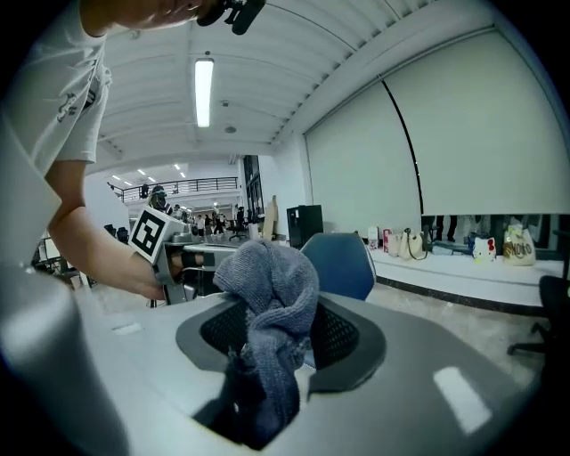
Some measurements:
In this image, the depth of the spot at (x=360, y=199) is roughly 6 ft.
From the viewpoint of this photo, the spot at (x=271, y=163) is 12 ft away.
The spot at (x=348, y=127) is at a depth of 5 ft.
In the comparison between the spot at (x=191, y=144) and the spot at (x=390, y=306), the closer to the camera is the spot at (x=390, y=306).
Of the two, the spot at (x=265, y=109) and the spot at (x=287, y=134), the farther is the spot at (x=287, y=134).
